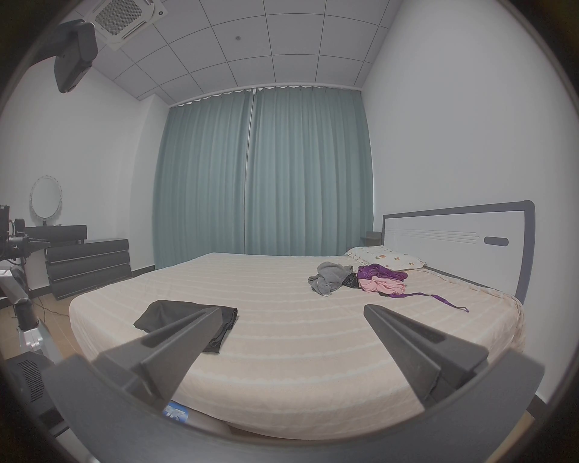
Query: Seen from the camera, which is farther off, pixel [416, 214] or pixel [222, 240]?
Result: pixel [222, 240]
Query: In this image, is pixel [387, 166] over 10 feet away from the camera? Answer yes or no.
Result: no
Query: Depth reading at pixel [155, 216]? Roughly is fine. Don't use digits.
Result: seven feet
Query: Find the depth of pixel [383, 295]. Roughly is fine. Don't use digits.
Result: two feet
Query: Quick one: depth of pixel [225, 118]? Roughly is fine. Don't use digits.
Result: six feet
Query: Now find how far pixel [387, 166] is from pixel [155, 216]. Roughly is fine. Don't use digits.
Result: eleven feet
Query: depth from camera for pixel [374, 255]
Roughly is fine. Don't use digits.
Result: four feet
